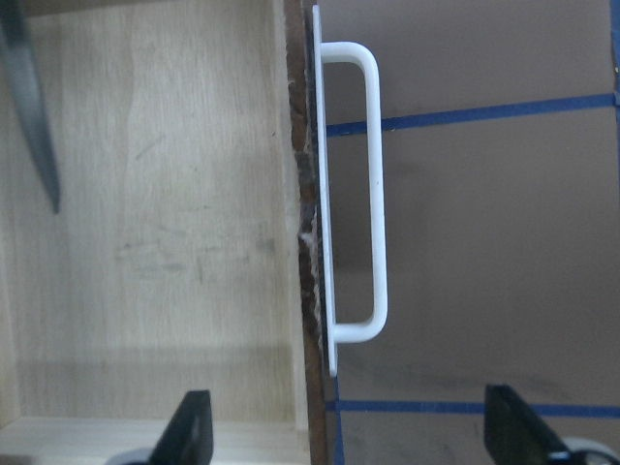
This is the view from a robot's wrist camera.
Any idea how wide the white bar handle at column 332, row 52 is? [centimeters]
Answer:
I'd put it at 3.5 centimeters.
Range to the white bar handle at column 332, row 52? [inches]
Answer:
Its depth is about 9.5 inches.
